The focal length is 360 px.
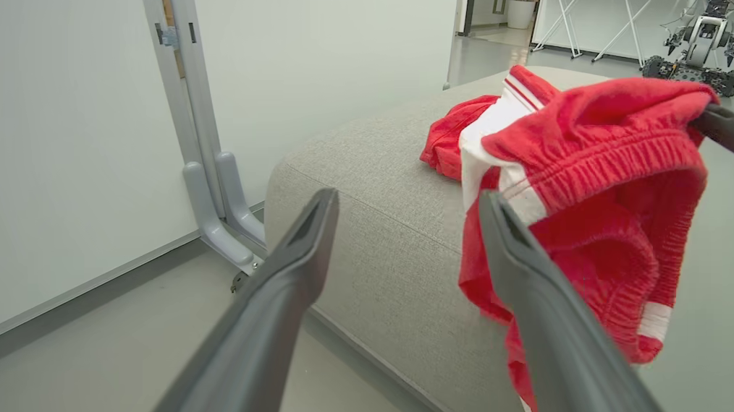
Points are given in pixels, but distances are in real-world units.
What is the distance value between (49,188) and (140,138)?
15.3cm

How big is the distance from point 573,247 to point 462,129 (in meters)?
0.316

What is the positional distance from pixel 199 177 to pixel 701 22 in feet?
10.461

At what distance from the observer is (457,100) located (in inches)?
27.97

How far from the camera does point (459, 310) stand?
37.1 centimetres

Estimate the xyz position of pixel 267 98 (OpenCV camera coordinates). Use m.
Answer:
(-0.222, -0.243, 0.807)

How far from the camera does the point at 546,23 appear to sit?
11.296ft

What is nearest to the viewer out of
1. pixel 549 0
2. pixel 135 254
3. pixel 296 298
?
pixel 296 298

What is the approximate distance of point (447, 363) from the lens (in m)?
0.402

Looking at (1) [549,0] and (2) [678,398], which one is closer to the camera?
(2) [678,398]

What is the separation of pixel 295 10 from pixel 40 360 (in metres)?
0.811

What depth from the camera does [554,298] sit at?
0.215 ft

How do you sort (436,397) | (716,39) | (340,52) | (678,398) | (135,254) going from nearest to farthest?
(436,397)
(678,398)
(135,254)
(340,52)
(716,39)

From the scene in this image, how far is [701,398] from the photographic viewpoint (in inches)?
21.42

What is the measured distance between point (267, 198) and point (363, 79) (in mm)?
572

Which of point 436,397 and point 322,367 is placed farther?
point 322,367

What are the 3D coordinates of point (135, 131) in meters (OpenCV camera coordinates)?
(-0.405, -0.132, 0.643)

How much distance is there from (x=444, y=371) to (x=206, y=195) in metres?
0.599

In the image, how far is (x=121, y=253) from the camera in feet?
2.316

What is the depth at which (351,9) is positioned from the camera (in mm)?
882

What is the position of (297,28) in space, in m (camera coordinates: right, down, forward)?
(-0.157, -0.404, 0.793)

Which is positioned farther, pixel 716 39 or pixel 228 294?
pixel 716 39

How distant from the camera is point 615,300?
0.513ft
